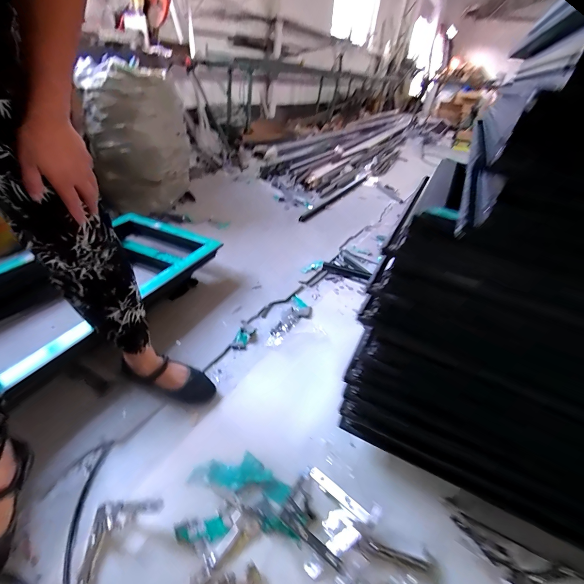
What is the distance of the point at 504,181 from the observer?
13.30 inches

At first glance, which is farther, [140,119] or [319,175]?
[319,175]

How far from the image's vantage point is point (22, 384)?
775 millimetres

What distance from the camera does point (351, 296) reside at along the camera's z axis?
1.241m

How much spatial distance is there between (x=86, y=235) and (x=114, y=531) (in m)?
0.535

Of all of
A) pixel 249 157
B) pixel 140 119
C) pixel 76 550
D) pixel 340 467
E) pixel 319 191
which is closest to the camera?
pixel 76 550

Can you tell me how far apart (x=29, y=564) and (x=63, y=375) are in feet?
1.315

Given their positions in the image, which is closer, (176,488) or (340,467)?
(176,488)

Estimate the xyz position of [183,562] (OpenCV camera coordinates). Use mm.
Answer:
(-187, 468, 535)

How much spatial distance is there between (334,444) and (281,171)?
2.217m

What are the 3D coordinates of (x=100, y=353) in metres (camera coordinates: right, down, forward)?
(-0.521, 0.167, 0.843)

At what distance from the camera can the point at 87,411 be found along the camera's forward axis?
752mm

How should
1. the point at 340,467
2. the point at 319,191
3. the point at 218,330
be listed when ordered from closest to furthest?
the point at 340,467 → the point at 218,330 → the point at 319,191

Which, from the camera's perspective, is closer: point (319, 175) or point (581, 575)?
point (581, 575)

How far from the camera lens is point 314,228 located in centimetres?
178.2

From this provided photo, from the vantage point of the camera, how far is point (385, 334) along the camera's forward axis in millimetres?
509

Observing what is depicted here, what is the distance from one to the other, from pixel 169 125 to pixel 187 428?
1384 mm

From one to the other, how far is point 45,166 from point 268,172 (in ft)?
6.828

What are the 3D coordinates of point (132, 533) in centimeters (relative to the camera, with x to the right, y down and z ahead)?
(-29.1, 44.1, 56.6)

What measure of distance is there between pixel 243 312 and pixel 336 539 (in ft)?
2.231

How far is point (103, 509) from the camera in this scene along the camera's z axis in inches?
22.91

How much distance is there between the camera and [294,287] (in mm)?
1262

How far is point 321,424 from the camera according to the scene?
76.8 cm
